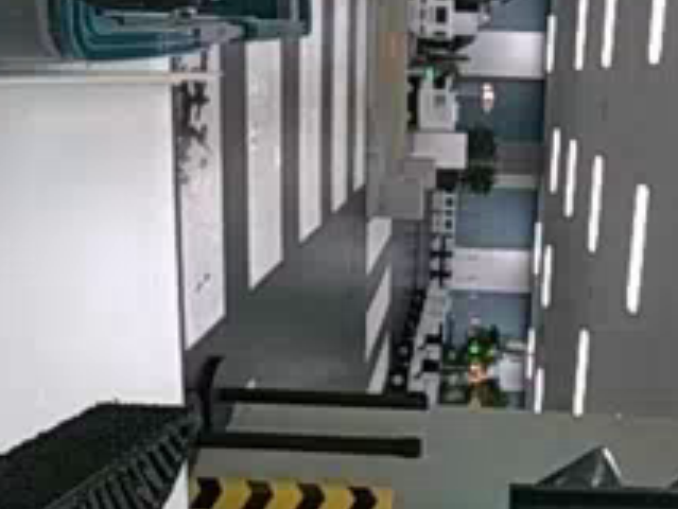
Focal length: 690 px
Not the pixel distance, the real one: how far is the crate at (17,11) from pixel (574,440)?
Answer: about 3.03 m
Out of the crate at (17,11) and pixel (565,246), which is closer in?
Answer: the crate at (17,11)
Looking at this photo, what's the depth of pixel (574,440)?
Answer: about 2.90 m
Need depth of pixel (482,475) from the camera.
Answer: about 2.67 m
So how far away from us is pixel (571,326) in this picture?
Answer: about 8.96 m
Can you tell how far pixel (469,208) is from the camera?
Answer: about 10.06 m
